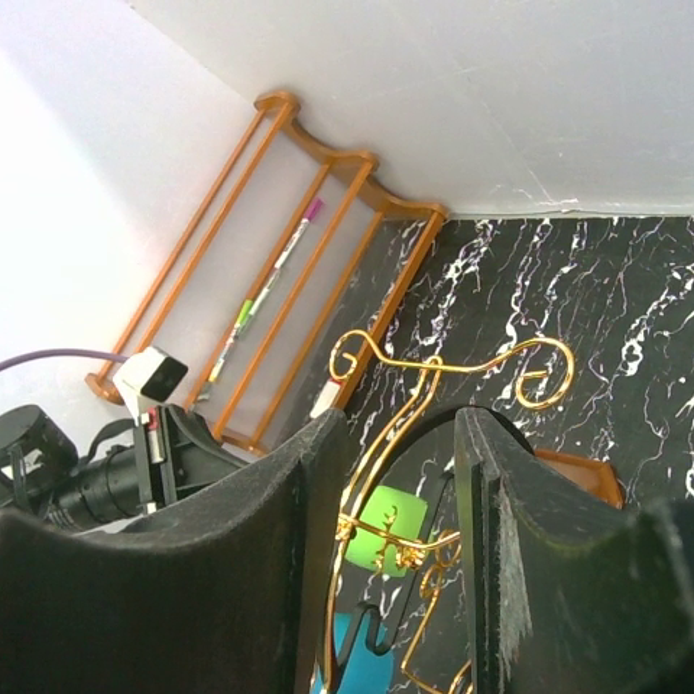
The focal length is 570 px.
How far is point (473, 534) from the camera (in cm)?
11.8
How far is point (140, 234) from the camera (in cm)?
81.6
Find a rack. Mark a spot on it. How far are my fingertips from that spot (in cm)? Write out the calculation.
Where the fingertips would meet: at (400, 416), depth ≈ 14.9 cm
Rack: at (220, 249), depth ≈ 89.2 cm
Forward = object depth − fingertip depth = 89.2 − 14.9 = 74.3 cm
Right of the fingertips ≈ -32.4 cm
Down from the fingertips ≈ -17.9 cm
Straight-line distance = √(forward² + right² + down²) = √(74.3² + (-32.4)² + (-17.9)²) = 83.0 cm
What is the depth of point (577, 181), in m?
0.72
